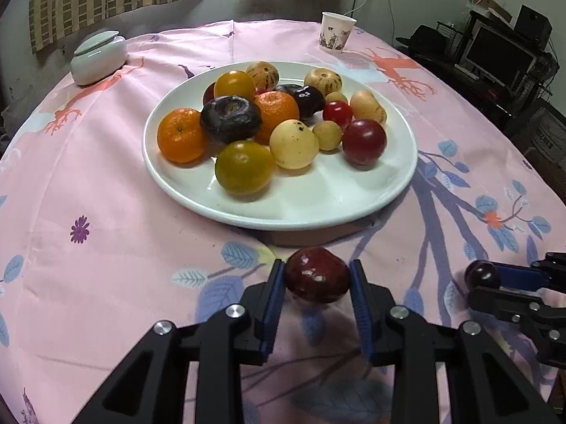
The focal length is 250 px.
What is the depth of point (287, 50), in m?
0.411
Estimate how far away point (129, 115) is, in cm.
22.4
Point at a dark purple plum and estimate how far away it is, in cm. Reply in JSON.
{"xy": [482, 275], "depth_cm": 13.0}
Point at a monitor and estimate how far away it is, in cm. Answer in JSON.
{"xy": [498, 56], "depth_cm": 92.6}
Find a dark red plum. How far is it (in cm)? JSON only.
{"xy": [317, 281], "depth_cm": 10.6}
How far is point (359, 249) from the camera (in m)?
0.171
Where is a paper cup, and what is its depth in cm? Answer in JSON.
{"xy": [337, 32], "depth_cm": 40.0}
